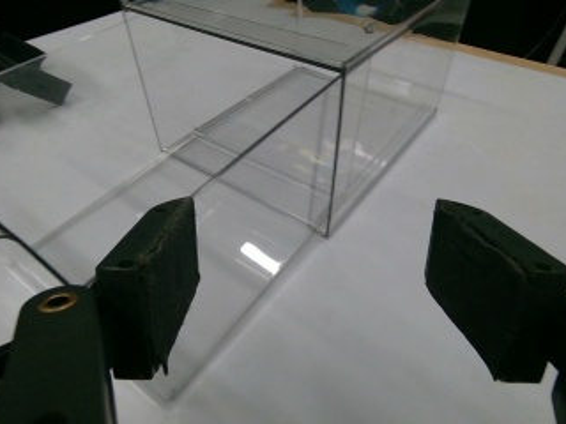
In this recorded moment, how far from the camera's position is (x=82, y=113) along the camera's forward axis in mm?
252

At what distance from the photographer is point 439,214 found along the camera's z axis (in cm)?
9.3

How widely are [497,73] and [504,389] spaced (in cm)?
34.5

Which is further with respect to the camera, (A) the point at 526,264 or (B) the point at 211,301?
(B) the point at 211,301

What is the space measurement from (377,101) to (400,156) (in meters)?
0.100

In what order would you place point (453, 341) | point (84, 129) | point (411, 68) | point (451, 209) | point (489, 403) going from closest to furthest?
point (451, 209)
point (489, 403)
point (453, 341)
point (411, 68)
point (84, 129)

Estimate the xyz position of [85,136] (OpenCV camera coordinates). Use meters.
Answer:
(-0.136, -0.052, 0.262)

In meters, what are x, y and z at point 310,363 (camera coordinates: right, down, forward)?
(0.013, 0.074, 0.187)

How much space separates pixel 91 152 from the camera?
0.889 ft

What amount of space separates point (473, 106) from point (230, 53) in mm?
242

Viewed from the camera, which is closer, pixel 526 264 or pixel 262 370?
pixel 526 264

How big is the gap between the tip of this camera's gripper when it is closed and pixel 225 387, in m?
0.106

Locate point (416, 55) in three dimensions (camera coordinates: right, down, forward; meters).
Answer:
(0.082, -0.096, 0.235)

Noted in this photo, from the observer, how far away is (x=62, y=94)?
23.6 centimetres

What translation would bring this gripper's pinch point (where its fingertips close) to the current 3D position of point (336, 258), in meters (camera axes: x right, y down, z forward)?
(0.024, 0.022, 0.119)

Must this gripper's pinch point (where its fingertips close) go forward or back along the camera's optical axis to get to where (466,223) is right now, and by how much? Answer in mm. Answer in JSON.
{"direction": "back", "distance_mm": 28}

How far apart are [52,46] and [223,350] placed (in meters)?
0.459

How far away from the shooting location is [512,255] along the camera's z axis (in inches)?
2.82

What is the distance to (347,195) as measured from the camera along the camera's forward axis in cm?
23.9

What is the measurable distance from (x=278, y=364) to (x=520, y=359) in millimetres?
132

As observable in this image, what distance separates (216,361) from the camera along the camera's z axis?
18.7 cm

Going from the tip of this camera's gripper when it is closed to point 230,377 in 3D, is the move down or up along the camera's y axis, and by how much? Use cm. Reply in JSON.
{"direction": "down", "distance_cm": 7.2}

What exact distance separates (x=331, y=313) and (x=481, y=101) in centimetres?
27.6

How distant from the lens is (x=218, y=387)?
0.586 ft

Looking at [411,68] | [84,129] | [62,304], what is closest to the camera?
[62,304]

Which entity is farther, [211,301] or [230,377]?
[211,301]

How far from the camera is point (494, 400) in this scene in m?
0.175
